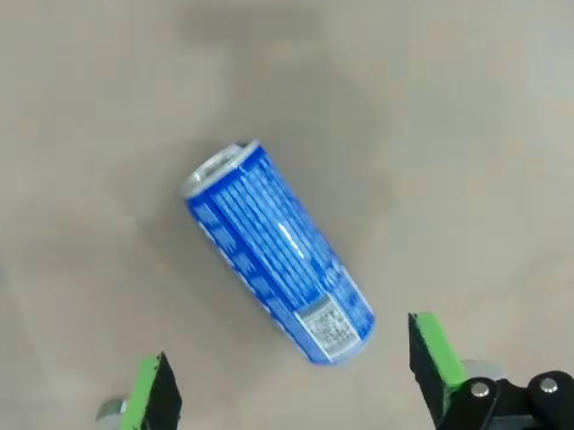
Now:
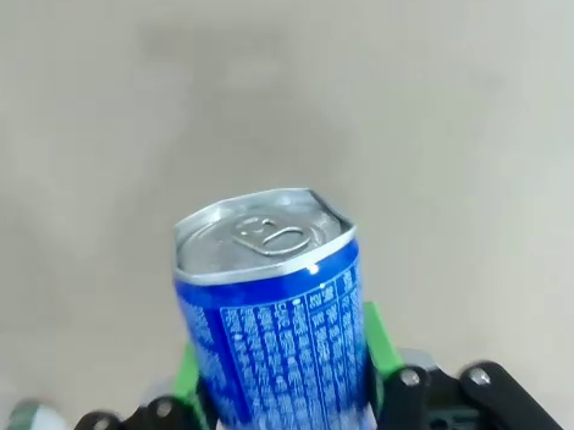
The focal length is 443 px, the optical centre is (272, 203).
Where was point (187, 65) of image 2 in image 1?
[189, 22]
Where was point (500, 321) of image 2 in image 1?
[568, 222]
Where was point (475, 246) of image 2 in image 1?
[525, 145]
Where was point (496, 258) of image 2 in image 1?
[550, 155]
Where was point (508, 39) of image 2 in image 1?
out of view
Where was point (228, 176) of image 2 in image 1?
[256, 119]
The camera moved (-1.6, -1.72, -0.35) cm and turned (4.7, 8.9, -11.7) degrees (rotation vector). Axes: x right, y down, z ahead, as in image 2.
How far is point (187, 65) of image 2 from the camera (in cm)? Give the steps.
In image 1: (189, 22)
Lens distortion: too large to triangulate
Depth: about 23.9 cm
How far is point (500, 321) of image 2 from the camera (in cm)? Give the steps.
In image 1: (568, 222)
Lens distortion: too large to triangulate
Depth: about 35.5 cm
